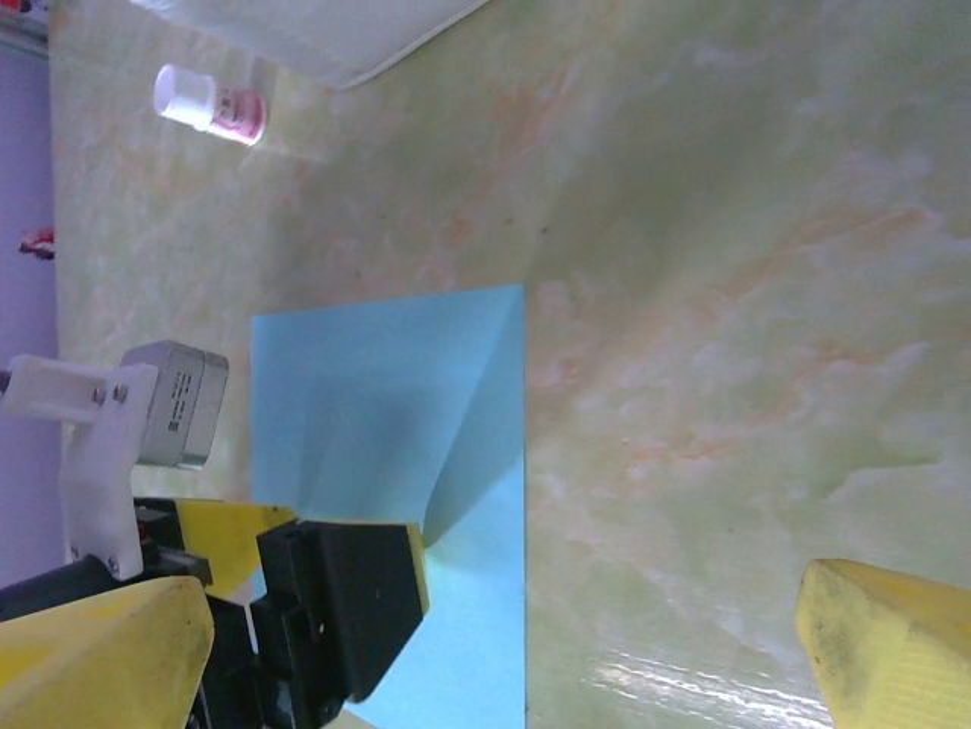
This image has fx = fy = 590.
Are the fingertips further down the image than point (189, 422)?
yes
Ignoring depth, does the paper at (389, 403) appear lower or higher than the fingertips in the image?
higher
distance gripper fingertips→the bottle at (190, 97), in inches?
12.4 inches
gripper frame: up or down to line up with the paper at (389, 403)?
down
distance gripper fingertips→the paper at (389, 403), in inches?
7.1 inches
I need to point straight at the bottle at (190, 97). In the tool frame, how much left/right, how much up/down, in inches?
left by 6.2 inches, then up by 2.8 inches
